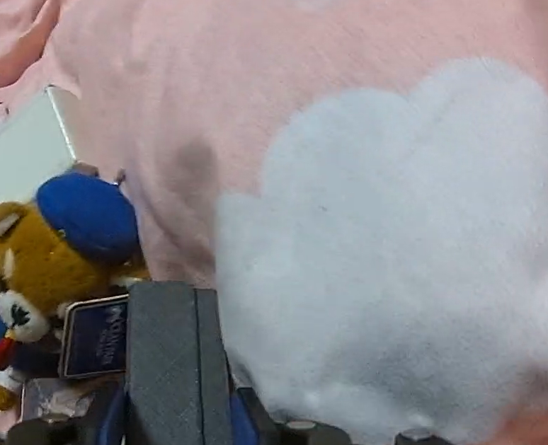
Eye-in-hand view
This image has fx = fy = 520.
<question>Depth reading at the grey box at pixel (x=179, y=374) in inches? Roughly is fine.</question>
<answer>roughly 5 inches</answer>
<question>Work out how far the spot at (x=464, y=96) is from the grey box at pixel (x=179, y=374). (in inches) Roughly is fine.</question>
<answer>roughly 4 inches</answer>
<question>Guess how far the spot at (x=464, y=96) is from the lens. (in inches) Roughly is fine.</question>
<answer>roughly 5 inches</answer>
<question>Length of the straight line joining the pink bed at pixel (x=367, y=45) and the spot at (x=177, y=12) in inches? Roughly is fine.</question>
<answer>roughly 4 inches</answer>
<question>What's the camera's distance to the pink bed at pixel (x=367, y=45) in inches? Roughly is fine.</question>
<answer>roughly 6 inches</answer>
